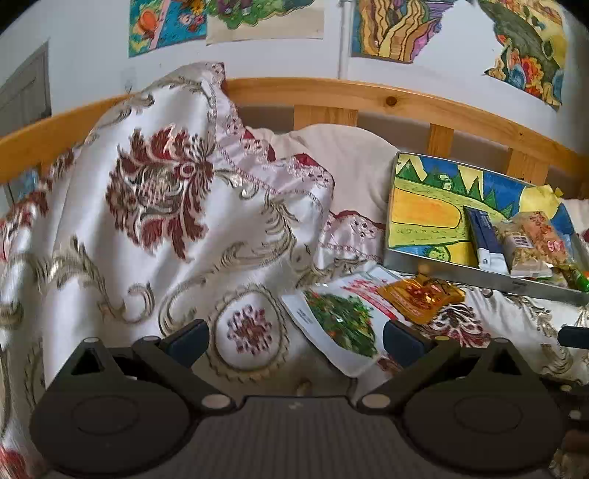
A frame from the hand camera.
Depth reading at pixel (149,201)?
24.0 centimeters
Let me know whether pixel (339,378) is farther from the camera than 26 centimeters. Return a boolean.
false
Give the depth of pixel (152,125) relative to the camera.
27.4 centimeters
